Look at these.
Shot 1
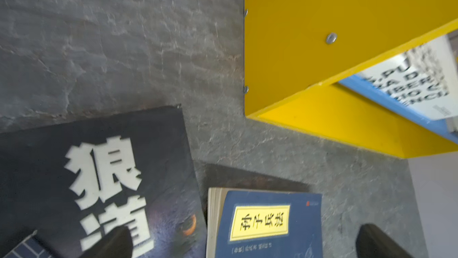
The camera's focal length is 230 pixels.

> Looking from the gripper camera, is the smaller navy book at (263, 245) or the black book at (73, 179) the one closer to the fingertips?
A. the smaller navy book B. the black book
B. the black book
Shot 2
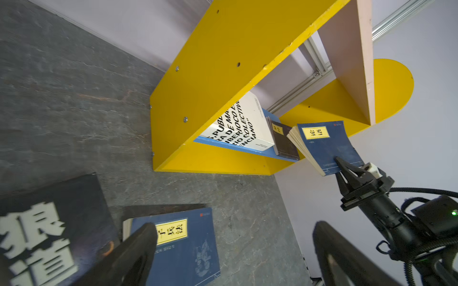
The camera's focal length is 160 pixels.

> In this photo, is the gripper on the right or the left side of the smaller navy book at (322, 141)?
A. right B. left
B. left
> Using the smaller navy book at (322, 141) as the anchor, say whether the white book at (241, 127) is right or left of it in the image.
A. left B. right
A. left
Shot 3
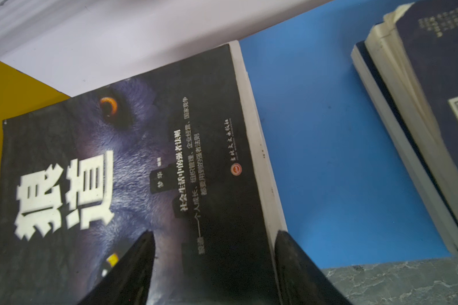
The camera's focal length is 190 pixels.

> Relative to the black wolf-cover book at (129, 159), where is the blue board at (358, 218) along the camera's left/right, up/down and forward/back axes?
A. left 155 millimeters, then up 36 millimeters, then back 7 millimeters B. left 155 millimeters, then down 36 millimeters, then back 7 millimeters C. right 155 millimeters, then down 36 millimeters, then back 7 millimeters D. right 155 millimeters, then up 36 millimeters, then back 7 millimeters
C. right 155 millimeters, then down 36 millimeters, then back 7 millimeters
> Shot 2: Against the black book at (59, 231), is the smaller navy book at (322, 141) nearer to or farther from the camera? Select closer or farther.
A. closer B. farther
B. farther
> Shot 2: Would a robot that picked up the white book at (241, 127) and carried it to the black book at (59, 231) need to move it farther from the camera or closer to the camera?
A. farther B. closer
B. closer
